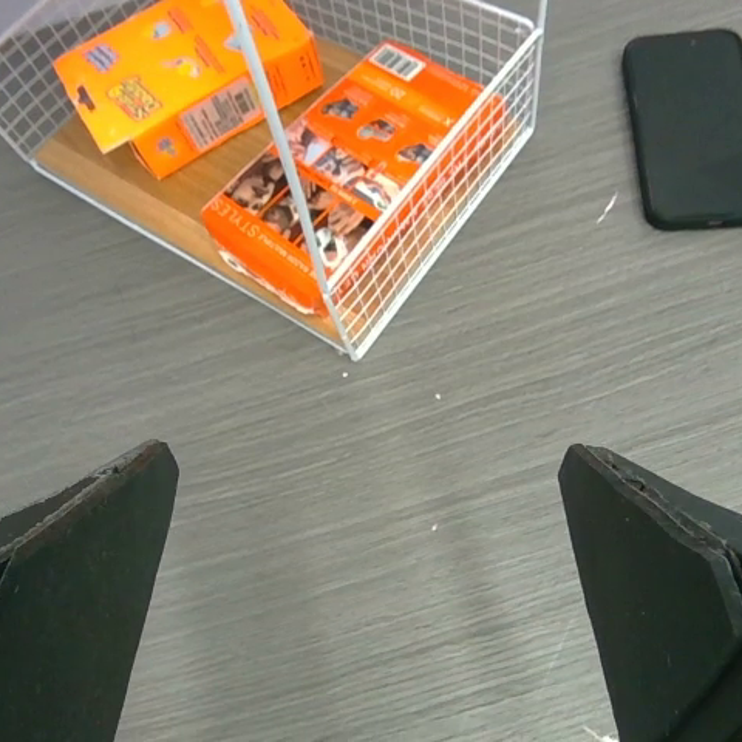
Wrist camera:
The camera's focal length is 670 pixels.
> how far is the phone in front of gripper along the direction its pointing
0.26 m
> With respect to the gripper, is the phone located on the left or on the right?
Right
